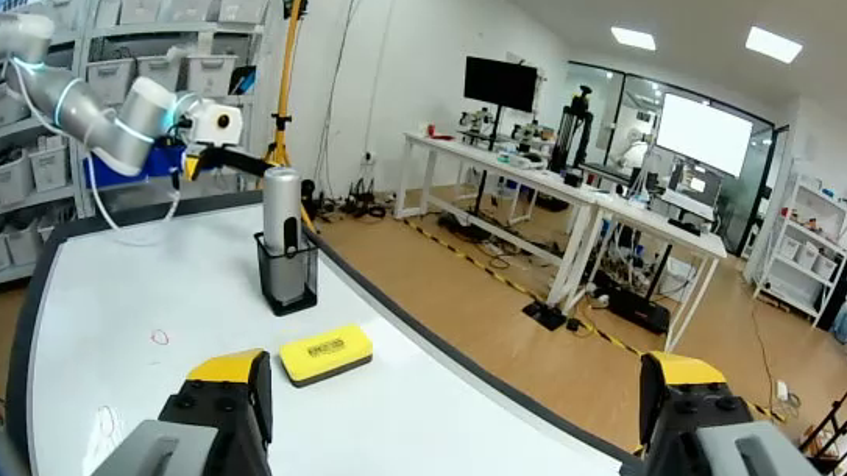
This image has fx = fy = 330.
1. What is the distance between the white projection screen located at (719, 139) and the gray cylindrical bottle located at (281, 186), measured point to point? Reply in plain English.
2.139 meters or so.
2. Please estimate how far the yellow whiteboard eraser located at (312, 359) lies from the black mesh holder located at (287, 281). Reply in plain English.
It's about 0.127 meters.
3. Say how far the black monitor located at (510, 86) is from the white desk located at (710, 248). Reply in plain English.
They're about 1.806 meters apart.
